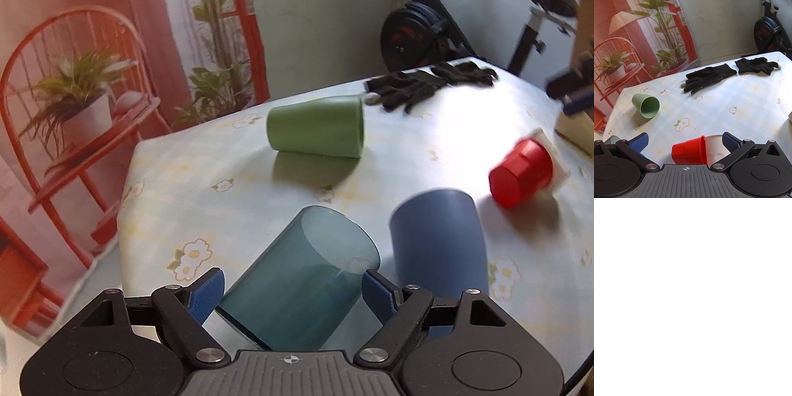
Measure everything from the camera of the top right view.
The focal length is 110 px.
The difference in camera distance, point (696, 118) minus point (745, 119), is 0.043 m.
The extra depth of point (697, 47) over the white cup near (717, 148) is 1.071 m.
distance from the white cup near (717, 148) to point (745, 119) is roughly 0.125 m
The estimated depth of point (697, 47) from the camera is 1.265 m.
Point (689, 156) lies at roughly 0.192 m from the camera.
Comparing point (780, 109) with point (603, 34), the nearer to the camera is point (780, 109).
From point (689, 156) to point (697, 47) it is 1.289 m.
